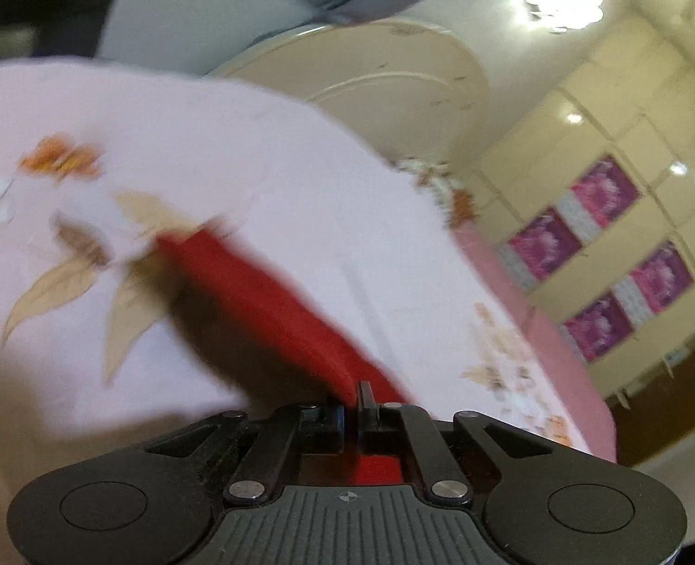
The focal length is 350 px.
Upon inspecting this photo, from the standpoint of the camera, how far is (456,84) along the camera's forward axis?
1247 mm

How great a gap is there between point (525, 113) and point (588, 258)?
1129mm

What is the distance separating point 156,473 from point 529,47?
2.091m

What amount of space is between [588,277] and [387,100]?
191.5 cm

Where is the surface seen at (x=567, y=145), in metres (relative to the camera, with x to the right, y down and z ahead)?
(1.539, -0.999, 1.954)

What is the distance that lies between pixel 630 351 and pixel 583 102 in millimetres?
1848

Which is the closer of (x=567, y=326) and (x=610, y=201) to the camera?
(x=610, y=201)

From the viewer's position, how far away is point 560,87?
187.0cm

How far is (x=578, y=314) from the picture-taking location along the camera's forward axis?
2112mm

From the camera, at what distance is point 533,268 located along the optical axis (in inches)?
89.08

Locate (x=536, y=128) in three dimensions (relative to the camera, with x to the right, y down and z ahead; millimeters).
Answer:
(1346, -1132, 2056)

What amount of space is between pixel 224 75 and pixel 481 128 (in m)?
1.590

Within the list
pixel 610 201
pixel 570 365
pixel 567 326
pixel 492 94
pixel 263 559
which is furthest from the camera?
pixel 567 326

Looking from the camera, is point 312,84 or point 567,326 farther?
point 567,326

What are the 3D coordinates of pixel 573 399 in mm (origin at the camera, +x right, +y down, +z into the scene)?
(922, 459, 1132)

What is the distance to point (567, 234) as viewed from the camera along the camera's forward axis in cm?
208.3

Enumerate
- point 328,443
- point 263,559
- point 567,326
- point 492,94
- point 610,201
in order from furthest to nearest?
point 567,326, point 610,201, point 492,94, point 328,443, point 263,559

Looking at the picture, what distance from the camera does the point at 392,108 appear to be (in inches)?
46.17

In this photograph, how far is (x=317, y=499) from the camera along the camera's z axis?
5.7 centimetres

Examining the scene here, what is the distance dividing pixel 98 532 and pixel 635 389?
11.403ft

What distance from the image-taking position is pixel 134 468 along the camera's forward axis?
58 mm

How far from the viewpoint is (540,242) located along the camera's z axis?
7.230 ft

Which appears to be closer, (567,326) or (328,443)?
(328,443)
